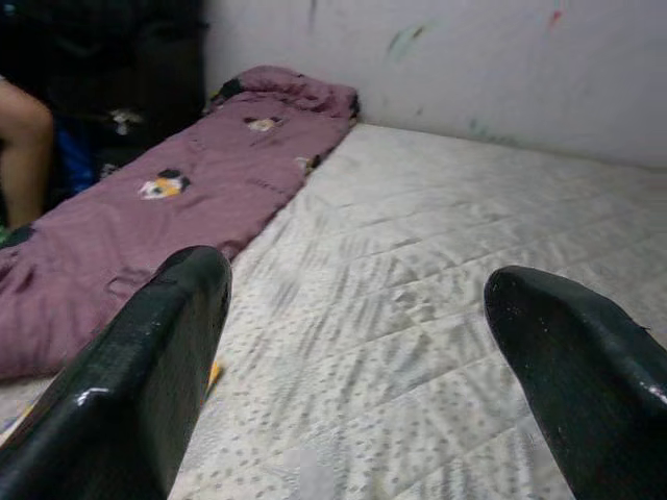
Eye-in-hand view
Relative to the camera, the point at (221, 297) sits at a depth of 97 mm.
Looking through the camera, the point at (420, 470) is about 460 mm away.
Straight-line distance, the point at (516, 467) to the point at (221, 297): 495 mm.
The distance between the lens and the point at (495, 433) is 503 mm.
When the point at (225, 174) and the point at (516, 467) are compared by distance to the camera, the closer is the point at (516, 467).
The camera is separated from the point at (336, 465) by 459 mm.
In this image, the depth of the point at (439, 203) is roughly 1000 mm.
